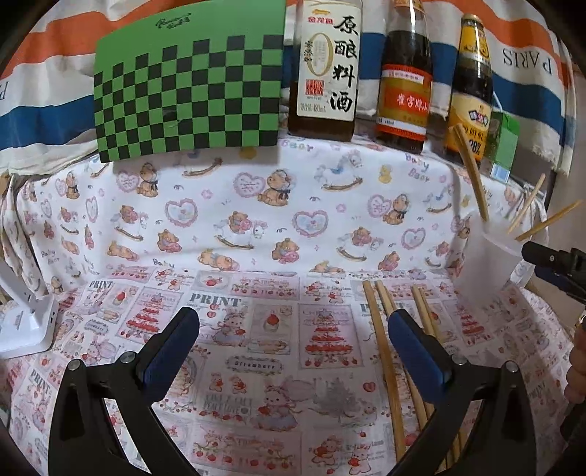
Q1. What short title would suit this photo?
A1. Chopsticks on a patterned tablecloth

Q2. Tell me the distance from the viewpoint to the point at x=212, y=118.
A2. ~145 millimeters

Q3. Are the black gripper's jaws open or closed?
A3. The black gripper's jaws are open.

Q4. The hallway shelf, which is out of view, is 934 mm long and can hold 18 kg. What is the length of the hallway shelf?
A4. The hallway shelf is 934 mm long.

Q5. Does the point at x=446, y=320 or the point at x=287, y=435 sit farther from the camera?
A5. the point at x=446, y=320

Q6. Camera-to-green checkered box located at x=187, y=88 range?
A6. ~127 millimeters

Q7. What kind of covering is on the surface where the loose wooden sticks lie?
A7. They lie on a cloth printed with cakes, teddy bears and other cute drawings.

